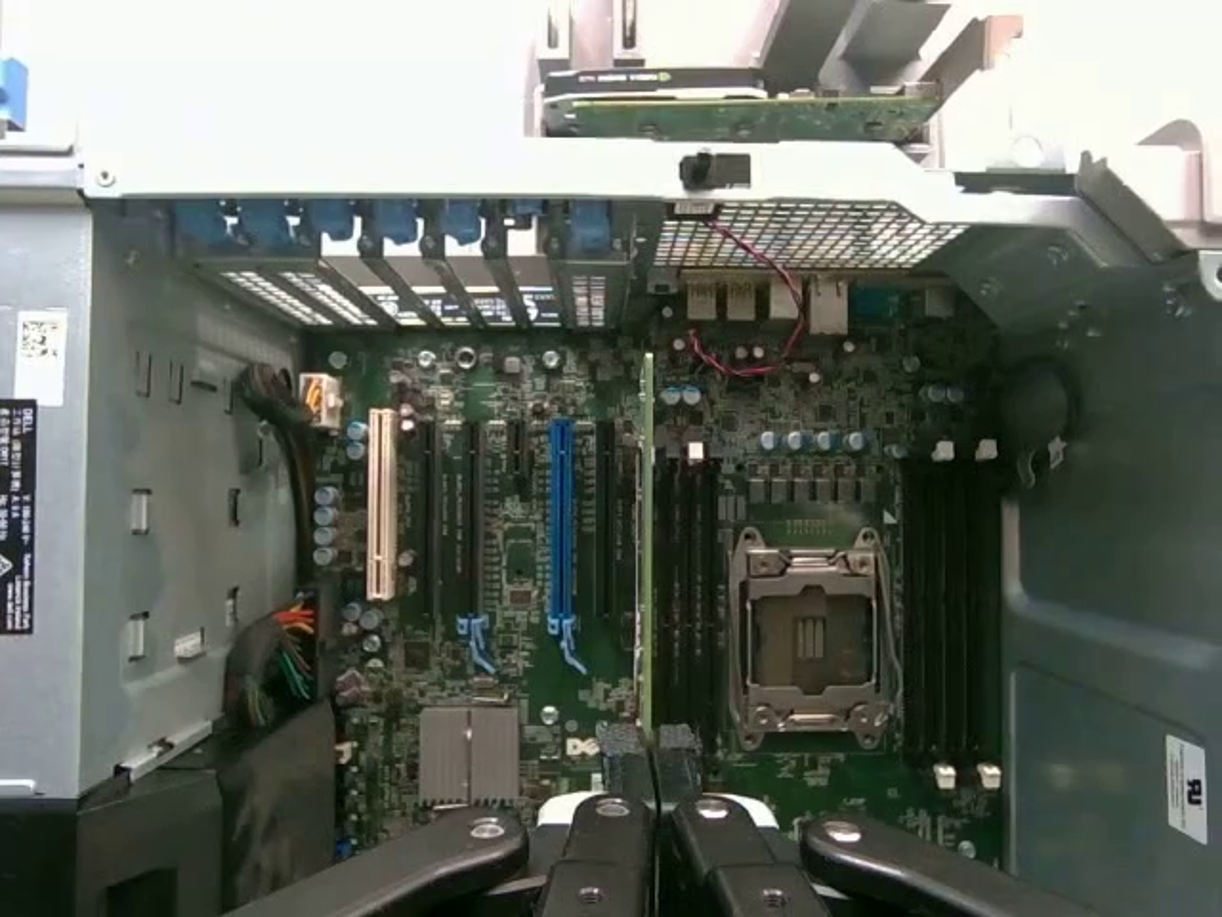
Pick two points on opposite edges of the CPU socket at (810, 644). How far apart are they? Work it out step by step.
Actual size ~ 8.3 cm
Edge pixels: (810, 549), (810, 730)
Size in pixels = 730 - 549 = 181 px
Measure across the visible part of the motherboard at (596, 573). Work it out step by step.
Actual size ~ 30.8 cm
Edge pixels: (330, 575), (987, 571)
Size in pixels = sqrt((987 - 330)**2 + (575 - 571)**2) = 657 px
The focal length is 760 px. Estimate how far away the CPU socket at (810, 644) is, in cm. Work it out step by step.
Distance from the camera = focal length * actual size / size in pixels = 760 * 8.3 / 181 = 34.9 cm
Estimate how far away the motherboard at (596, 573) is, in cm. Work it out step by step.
Distance from the camera = focal length * actual size / size in pixels = 760 * 30.8 / 657 = 35.6 cm
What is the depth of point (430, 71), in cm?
37.6
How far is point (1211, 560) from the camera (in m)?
0.232
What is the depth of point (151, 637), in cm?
23.8
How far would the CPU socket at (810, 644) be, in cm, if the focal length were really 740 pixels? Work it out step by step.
Distance from the camera = focal length * actual size / size in pixels = 740 * 8.3 / 181 = 33.9 cm
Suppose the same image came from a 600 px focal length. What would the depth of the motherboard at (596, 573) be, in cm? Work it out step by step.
Distance from the camera = focal length * actual size / size in pixels = 600 * 30.8 / 657 = 28.1 cm
